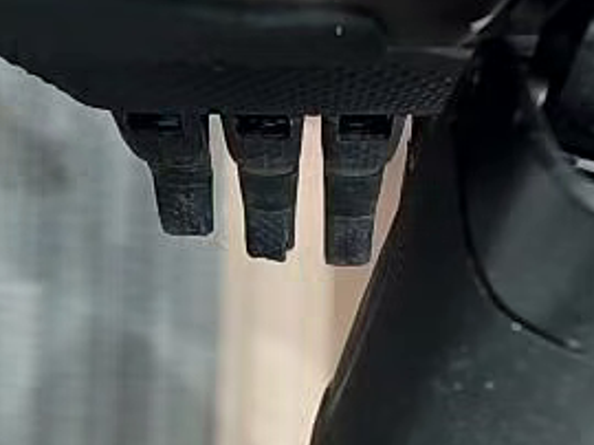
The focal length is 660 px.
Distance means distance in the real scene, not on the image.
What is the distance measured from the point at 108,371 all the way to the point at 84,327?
0.052 m

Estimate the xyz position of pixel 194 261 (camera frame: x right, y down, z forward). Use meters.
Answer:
(-0.111, 0.042, 0.736)

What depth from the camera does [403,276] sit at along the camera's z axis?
6.5 cm

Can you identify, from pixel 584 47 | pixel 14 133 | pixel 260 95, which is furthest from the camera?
pixel 14 133

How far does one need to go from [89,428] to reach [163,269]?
6.77 inches

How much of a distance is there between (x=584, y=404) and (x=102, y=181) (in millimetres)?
658

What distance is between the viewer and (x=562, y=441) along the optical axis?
6.1 cm

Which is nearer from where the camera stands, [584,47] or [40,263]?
[584,47]

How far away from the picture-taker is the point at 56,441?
64.4 centimetres

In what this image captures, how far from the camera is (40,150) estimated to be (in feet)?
2.108

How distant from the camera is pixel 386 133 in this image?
0.123m

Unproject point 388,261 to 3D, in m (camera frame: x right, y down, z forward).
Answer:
(0.010, 0.004, 0.069)

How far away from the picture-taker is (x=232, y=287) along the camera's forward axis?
692 millimetres

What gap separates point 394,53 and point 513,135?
0.049 ft

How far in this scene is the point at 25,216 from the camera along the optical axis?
0.632m

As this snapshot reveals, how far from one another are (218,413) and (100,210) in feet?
0.784

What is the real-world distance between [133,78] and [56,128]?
0.609 metres

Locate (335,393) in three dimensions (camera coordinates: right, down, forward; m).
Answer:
(0.005, 0.020, 0.079)

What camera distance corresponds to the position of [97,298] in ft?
2.200

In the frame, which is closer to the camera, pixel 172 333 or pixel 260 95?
pixel 260 95

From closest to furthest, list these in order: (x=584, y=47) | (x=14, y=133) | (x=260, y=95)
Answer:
(x=584, y=47) < (x=260, y=95) < (x=14, y=133)

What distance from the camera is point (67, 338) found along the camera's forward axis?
2.140ft
